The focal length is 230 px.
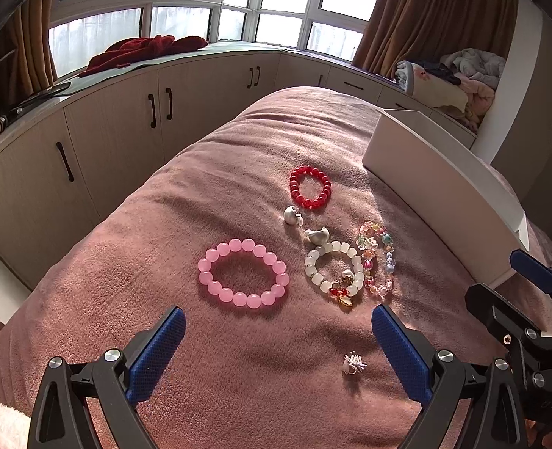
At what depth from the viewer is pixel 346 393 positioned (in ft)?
0.48

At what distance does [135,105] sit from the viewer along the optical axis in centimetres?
57.9

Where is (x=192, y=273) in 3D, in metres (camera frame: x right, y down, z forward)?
(-0.075, 0.043, 0.196)

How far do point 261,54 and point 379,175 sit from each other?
1.22 metres

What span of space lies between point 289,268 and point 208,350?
105 mm

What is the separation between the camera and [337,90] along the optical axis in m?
1.33

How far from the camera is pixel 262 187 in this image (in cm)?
27.7

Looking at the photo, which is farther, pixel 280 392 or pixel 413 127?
pixel 413 127

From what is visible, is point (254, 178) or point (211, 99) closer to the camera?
point (254, 178)

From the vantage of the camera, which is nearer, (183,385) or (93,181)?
(183,385)

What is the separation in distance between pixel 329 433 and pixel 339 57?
2.33m

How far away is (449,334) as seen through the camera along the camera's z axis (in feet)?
0.60

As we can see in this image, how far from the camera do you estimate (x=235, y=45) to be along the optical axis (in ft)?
4.00

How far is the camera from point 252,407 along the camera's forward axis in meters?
0.13

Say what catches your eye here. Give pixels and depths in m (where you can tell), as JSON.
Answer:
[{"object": "bed", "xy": [183, 207], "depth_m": 0.245}, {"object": "white bracelet", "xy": [333, 272]}]

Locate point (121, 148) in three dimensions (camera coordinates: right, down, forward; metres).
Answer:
(-0.502, -0.257, 0.609)

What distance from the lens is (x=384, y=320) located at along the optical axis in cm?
9.6

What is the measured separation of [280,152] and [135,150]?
24.21 inches
